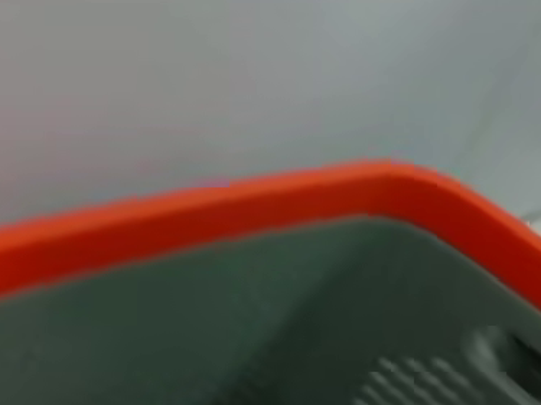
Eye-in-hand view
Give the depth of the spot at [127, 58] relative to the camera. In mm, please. 321 millimeters
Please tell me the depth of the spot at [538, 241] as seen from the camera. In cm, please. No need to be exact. 36 centimeters
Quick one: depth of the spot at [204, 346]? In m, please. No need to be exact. 0.38 meters
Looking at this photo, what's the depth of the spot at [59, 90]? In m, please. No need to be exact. 0.31 meters
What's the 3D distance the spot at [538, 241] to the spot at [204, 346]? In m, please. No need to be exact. 0.14 meters
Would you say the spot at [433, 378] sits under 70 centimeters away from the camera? yes
